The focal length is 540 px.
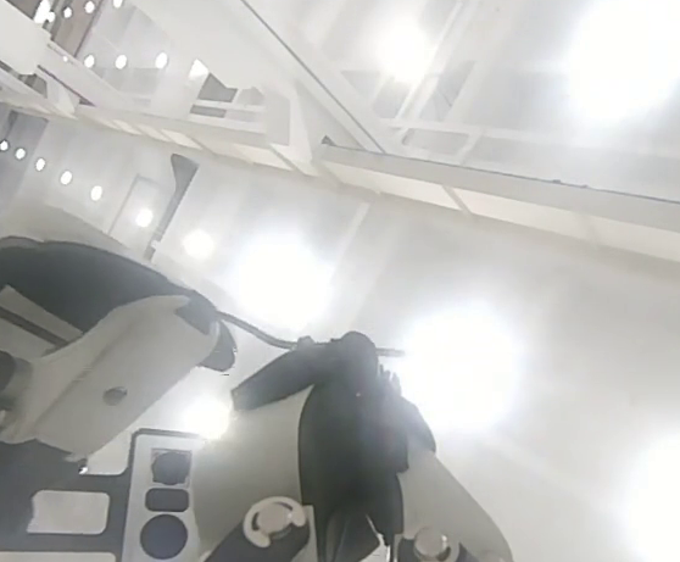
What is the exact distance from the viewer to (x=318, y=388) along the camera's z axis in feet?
0.458

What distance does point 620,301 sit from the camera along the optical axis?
2565 millimetres

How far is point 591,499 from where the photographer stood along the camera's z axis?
7.084 ft

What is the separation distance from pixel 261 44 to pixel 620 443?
2.901 meters

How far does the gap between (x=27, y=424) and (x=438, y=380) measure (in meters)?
2.771

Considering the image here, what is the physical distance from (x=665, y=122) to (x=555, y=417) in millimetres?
1505

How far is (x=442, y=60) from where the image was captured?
396.1 centimetres

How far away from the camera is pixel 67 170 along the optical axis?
727.5cm

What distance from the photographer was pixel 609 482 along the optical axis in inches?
84.44

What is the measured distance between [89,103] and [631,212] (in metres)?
6.429

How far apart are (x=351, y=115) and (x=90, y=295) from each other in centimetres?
364.1

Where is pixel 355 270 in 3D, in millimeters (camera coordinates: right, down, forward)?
(116, -26, 3816)

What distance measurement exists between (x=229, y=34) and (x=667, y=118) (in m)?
2.377

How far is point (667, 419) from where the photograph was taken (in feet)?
6.937

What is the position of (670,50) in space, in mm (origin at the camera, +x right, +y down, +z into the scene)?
(1570, -1027, 2812)

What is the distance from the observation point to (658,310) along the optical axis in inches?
95.01

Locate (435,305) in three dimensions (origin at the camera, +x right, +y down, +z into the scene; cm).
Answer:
(57.2, 17.6, 322.0)

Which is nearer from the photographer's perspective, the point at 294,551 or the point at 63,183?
the point at 294,551

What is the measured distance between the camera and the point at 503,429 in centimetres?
258.5
